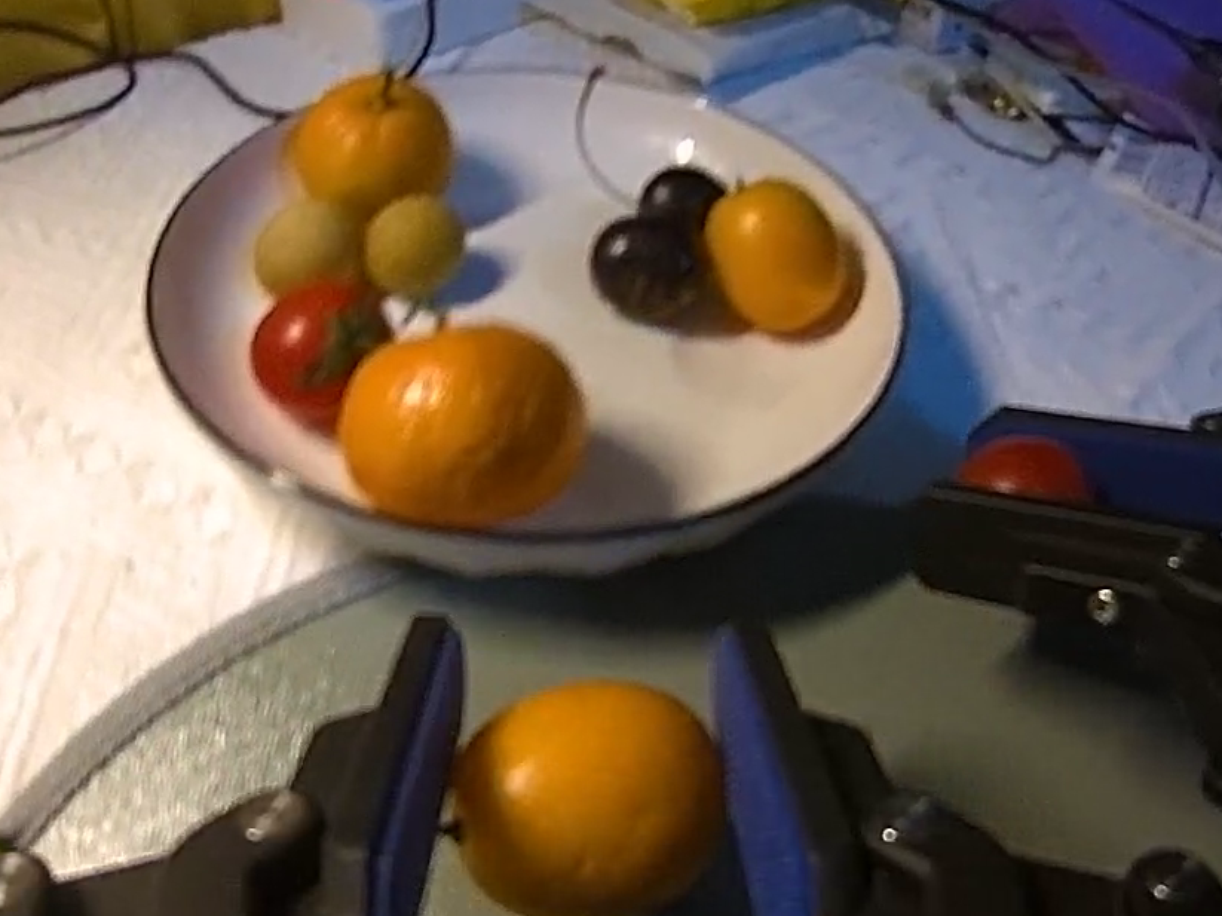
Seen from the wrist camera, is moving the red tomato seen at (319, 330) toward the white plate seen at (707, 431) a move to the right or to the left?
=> Right.
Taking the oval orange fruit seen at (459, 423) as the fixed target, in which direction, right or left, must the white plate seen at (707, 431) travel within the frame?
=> Left.
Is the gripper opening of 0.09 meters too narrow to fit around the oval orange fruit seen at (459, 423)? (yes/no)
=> No.
